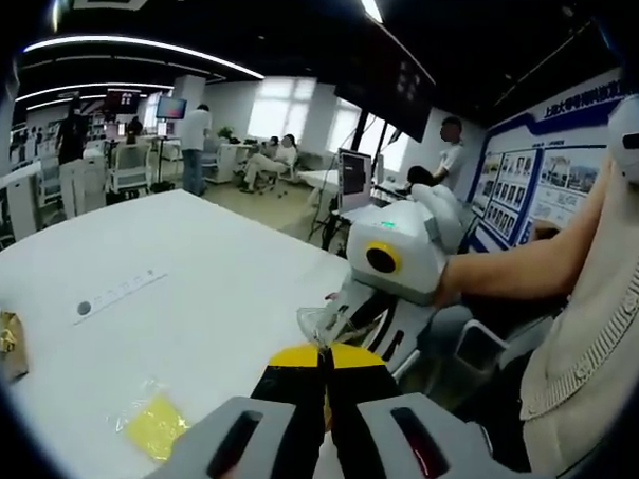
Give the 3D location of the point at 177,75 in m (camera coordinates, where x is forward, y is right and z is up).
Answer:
(4.028, -4.012, 4.567)

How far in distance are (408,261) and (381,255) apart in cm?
1.8

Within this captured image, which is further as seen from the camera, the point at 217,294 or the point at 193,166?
the point at 193,166

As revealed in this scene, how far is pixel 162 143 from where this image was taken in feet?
8.984

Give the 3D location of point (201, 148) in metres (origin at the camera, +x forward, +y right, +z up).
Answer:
(2.799, -1.753, 1.342)

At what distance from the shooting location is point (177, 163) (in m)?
4.181

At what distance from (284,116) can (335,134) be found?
1356 millimetres

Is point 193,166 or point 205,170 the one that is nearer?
point 193,166

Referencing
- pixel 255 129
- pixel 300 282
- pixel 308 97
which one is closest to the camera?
pixel 300 282

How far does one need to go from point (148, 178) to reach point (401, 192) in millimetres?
2775

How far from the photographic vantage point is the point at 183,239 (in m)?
0.617

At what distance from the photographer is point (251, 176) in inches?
147.33

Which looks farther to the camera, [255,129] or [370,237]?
[255,129]

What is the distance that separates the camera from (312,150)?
4.777 meters

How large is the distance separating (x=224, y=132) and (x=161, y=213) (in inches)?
158.64

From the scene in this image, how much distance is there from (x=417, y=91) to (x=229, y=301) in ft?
3.455

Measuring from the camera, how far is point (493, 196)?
2.503 meters

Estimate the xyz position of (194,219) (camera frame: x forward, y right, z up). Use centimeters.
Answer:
(75.7, -47.7, 7.6)

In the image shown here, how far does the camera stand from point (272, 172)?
379.7 cm

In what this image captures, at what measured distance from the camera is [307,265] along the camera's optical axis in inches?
26.10

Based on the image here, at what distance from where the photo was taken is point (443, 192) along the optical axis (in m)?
0.140

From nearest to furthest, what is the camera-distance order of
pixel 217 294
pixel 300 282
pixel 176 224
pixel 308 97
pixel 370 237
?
pixel 370 237 → pixel 217 294 → pixel 300 282 → pixel 176 224 → pixel 308 97

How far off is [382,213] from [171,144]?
397.7 centimetres
